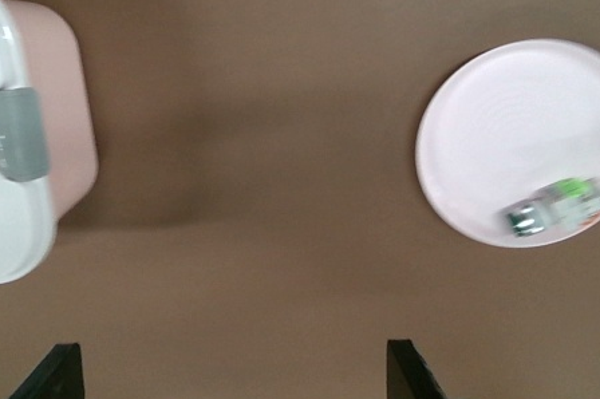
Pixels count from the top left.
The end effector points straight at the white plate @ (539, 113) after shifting 248 mm to the right and 69 mm up.
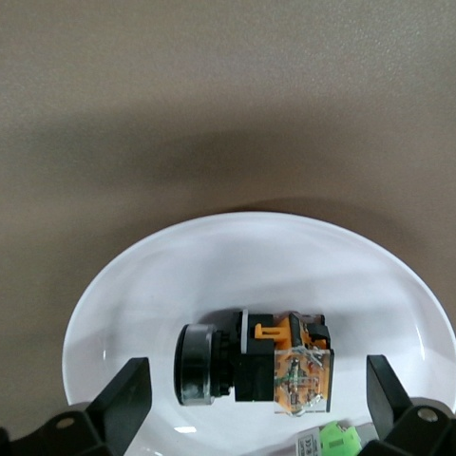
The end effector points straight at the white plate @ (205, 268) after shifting 23 mm to the left and 42 mm up.
